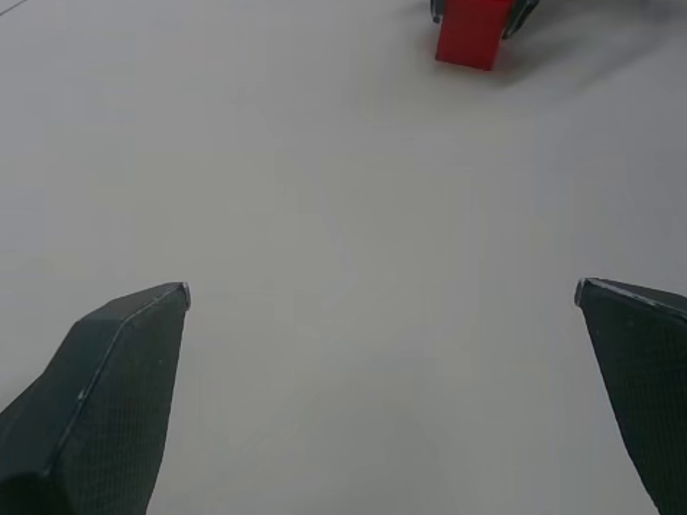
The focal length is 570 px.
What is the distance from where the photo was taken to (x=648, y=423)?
82 millimetres

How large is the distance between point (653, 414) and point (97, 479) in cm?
7.3

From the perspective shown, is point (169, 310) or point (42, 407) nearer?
point (42, 407)

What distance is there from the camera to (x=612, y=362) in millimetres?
92

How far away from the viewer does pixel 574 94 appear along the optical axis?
0.892 ft

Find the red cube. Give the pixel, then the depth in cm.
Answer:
(470, 32), 27.8 cm

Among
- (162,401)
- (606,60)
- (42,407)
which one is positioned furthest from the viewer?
(606,60)

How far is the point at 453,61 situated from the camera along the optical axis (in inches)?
11.30

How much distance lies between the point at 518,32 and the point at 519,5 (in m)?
0.032

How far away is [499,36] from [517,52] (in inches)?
0.79

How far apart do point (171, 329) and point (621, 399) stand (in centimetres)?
7.1

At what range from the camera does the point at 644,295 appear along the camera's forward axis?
0.088 metres

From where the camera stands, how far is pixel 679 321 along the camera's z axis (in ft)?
0.251

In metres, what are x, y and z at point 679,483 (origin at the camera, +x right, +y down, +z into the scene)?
(0.044, 0.030, 0.075)

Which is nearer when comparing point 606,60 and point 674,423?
point 674,423

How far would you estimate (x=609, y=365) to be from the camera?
0.306 feet

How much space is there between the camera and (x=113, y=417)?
0.067 meters

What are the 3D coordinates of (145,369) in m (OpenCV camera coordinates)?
(-0.028, 0.016, 0.079)
